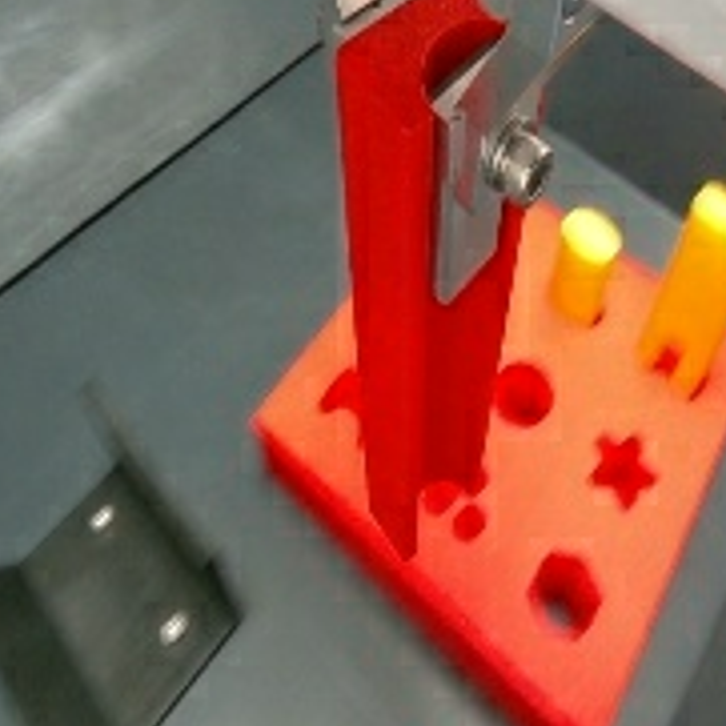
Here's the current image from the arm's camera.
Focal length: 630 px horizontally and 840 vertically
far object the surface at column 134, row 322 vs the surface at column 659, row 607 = surface at column 134, row 322
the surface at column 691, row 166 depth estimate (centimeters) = 48.3
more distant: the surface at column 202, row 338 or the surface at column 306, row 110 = surface at column 306, row 110
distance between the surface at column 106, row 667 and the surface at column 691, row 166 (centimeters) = 49.2
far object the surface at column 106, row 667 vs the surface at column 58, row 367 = surface at column 58, row 367
